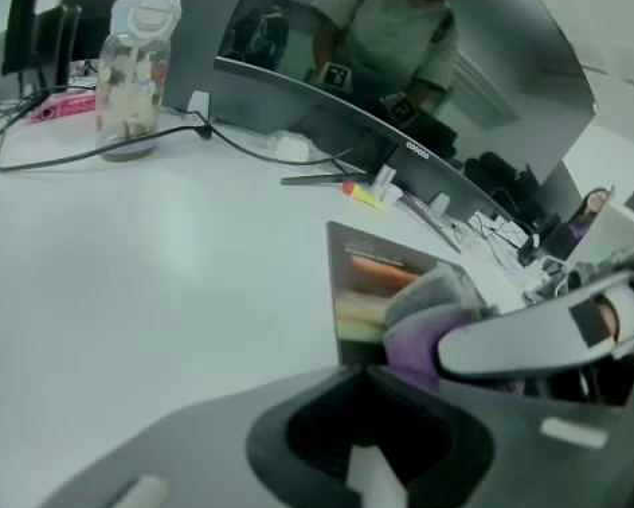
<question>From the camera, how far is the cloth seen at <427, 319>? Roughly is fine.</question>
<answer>9 cm or so.</answer>
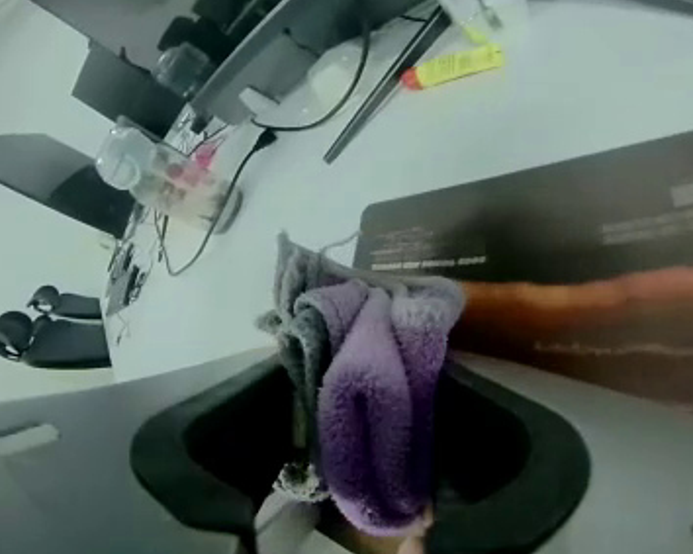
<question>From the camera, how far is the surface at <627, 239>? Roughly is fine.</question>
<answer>9 cm or so.</answer>
